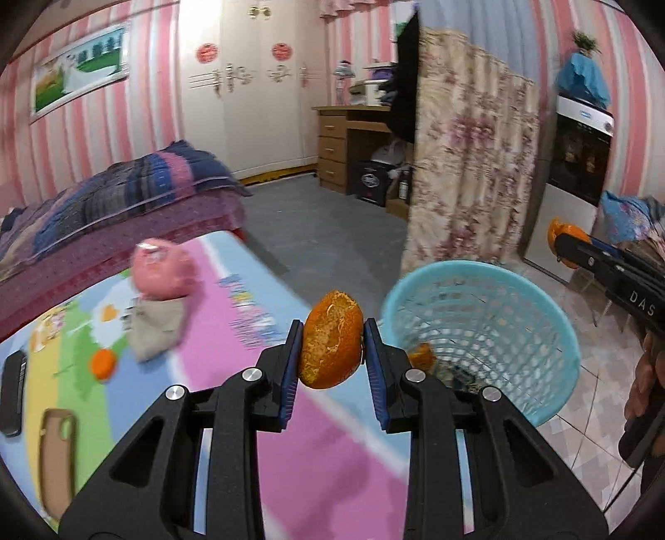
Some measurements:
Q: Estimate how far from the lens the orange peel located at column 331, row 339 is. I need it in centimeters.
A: 10.1 centimeters.
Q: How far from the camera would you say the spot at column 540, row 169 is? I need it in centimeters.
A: 96.9 centimeters.
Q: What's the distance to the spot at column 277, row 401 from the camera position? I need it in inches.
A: 2.7 inches.
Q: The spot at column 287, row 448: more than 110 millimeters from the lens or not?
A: Yep.
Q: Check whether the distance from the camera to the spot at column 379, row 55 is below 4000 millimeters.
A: Yep.
